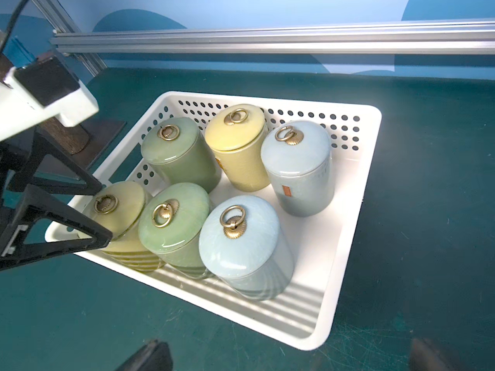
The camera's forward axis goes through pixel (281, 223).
What is the vector from the point where the gripper's fingertips close together to the pale blue canister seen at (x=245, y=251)? Camera axes: x right, y down, z forward. Unit: cm. -> (-3.6, -1.9, 14.0)
